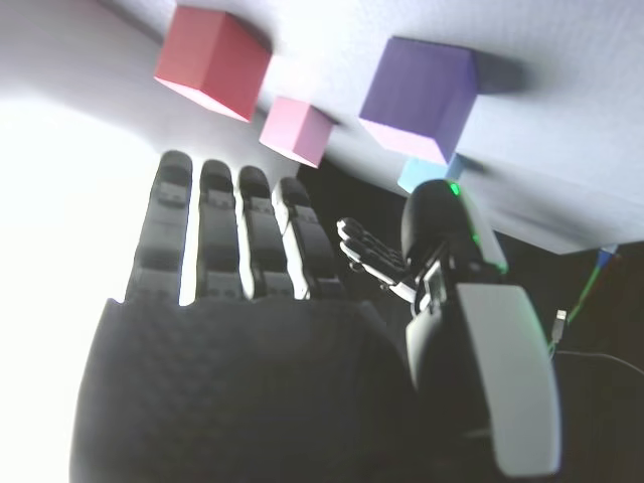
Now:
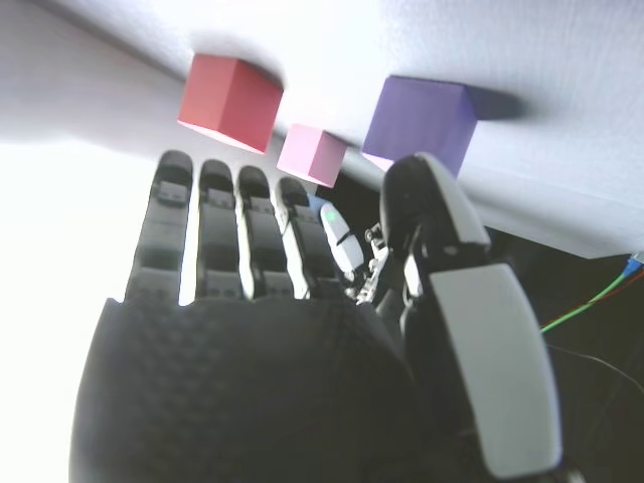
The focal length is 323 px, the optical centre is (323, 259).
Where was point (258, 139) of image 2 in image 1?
[242, 104]
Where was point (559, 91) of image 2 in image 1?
[571, 59]
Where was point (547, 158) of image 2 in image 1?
[542, 140]
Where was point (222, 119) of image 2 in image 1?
[206, 78]
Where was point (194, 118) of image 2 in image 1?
[174, 75]
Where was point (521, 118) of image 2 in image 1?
[526, 91]
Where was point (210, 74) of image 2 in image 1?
[194, 28]
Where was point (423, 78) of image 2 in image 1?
[427, 41]
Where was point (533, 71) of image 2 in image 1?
[548, 35]
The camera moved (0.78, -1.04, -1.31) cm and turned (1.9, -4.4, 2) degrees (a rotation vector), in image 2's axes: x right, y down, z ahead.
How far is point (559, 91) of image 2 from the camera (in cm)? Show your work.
In image 1: (571, 59)
Lens distortion: too large to triangulate
Depth ≈ 14.1 cm
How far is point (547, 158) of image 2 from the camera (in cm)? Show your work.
In image 1: (542, 140)
Lens distortion: too large to triangulate
Depth ≈ 22.8 cm
